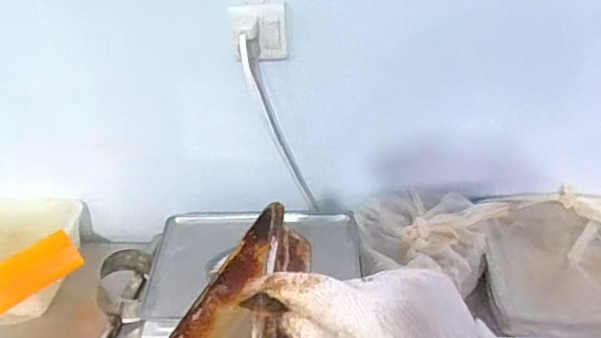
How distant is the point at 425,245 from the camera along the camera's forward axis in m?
0.933

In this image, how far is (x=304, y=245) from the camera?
0.443 metres

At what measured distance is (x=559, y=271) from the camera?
3.167ft

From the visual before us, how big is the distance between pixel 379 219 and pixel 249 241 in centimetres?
53.1

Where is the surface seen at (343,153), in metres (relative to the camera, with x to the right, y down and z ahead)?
(0.081, -0.030, 1.071)

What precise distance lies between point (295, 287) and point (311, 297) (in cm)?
1.2

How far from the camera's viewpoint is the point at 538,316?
2.821 ft

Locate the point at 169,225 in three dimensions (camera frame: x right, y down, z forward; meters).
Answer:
(-0.231, 0.099, 1.006)

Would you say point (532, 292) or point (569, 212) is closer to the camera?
point (532, 292)

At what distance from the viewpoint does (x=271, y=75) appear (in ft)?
3.127

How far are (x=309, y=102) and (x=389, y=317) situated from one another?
73.4cm

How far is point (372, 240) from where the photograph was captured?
0.948 m

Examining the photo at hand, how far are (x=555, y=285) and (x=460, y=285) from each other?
0.480 ft

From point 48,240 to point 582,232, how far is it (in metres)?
0.947

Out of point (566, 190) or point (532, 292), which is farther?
point (566, 190)

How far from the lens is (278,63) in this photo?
0.945m

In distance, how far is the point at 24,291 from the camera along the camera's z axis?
97.3cm

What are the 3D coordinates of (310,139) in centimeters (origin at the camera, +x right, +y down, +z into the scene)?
(1.7, -5.4, 104.5)

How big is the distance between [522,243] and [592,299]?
0.148m

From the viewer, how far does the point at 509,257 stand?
3.188 feet
